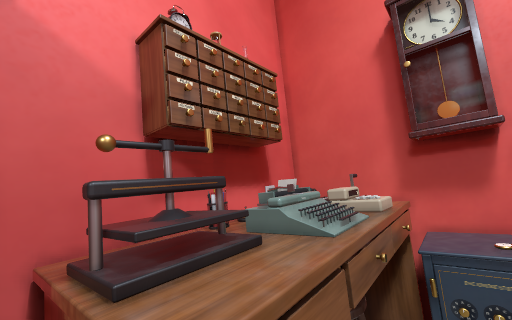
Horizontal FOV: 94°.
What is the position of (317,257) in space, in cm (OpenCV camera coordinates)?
(11.7, 18.5, 45.5)

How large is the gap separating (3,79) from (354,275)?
3.240 ft

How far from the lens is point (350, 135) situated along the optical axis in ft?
4.590

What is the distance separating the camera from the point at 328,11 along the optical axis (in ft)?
4.928

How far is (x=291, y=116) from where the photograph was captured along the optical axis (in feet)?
5.449

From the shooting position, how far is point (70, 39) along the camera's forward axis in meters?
0.745

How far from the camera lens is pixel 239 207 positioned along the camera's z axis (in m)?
1.194

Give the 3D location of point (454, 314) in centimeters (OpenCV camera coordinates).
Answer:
(67.1, 52.2, 81.0)

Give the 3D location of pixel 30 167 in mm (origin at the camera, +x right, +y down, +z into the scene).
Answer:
(-595, 20, 632)

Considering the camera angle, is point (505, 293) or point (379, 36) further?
point (379, 36)

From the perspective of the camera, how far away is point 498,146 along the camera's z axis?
3.296 feet

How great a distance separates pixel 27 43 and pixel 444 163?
1616 millimetres

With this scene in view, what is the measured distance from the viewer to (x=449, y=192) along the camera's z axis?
110.4 cm

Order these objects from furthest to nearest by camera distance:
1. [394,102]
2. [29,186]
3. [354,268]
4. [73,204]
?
[394,102] → [73,204] → [29,186] → [354,268]

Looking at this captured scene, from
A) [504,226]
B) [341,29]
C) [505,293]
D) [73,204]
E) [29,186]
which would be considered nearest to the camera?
[29,186]

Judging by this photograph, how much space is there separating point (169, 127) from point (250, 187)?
1.997ft

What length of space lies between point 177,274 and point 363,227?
513 mm

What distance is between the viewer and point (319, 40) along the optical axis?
1537mm

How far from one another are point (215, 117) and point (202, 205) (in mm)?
384

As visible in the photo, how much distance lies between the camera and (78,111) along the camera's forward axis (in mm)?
733

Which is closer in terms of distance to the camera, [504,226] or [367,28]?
[504,226]

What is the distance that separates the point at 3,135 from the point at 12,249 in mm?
284

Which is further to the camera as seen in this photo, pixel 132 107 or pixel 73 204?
pixel 132 107
